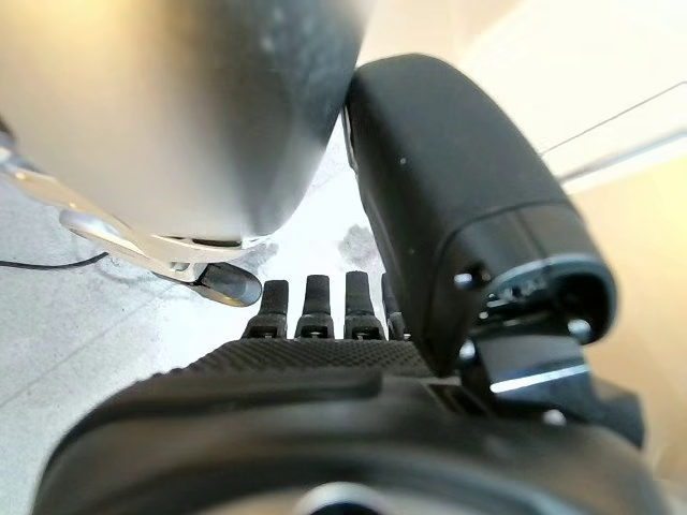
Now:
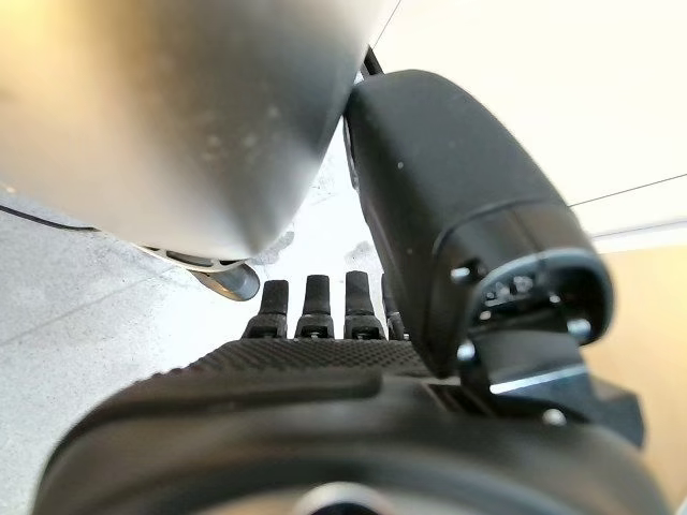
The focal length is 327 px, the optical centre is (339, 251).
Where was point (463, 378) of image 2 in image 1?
on the gripper
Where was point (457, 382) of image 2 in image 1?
on the gripper
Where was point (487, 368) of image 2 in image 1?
on the gripper
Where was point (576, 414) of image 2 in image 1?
on the gripper
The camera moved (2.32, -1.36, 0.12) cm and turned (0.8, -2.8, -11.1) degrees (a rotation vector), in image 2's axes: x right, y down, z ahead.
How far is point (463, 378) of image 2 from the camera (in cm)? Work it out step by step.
Same point in image 1: it moves with the camera, so can't triangulate
Estimated depth: about 5.5 cm
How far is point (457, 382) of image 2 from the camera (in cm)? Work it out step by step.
Same point in image 1: it moves with the camera, so can't triangulate
Estimated depth: about 5.6 cm
